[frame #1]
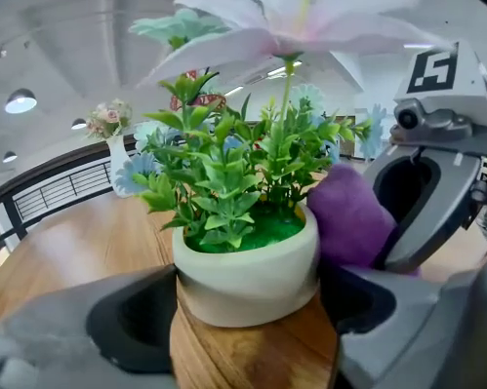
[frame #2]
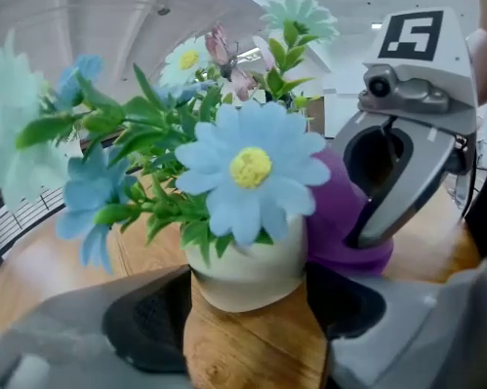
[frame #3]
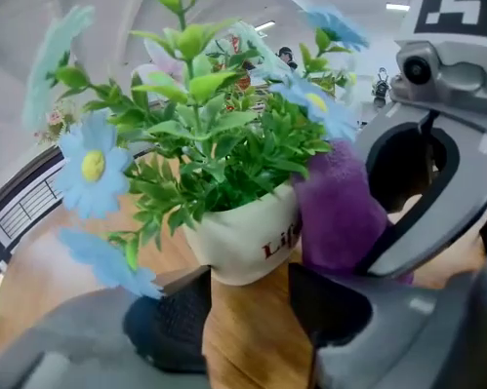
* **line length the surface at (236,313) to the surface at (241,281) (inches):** 1.0
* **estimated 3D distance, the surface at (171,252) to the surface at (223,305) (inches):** 3.4
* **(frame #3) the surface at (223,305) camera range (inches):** 4.2
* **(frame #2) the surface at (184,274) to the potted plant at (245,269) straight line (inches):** 1.8
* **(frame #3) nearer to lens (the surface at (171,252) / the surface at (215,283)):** surface at (215,283)
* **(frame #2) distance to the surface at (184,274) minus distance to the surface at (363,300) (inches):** 1.7
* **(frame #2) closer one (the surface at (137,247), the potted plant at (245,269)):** potted plant at (245,269)
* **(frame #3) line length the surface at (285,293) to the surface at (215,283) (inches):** 2.5
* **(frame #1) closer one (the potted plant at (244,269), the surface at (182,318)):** potted plant at (244,269)
